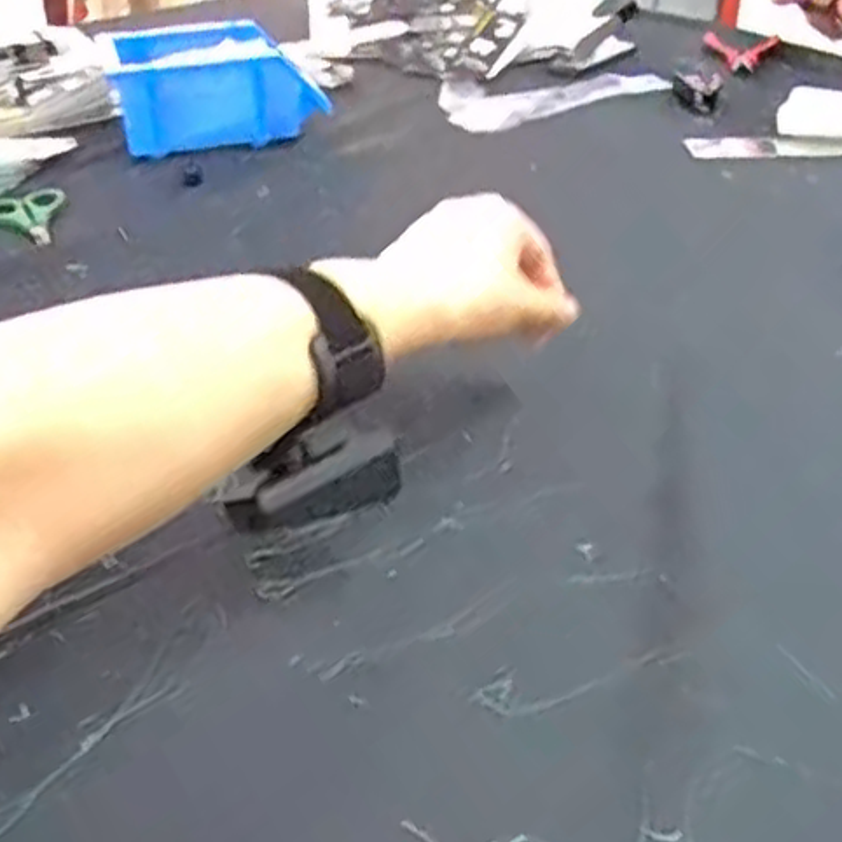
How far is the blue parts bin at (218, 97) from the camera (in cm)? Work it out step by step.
Opposite edges: (120, 117), (325, 94)
True size ≈ 18.2 cm
Size in the image = √((325 − 120)² + (117 − 94)²) = 206 px
Focal length ≈ 1040 px
Depth = focal length × true size ÷ size in the image = 1040 × 18.2 ÷ 206 = 91.9 cm
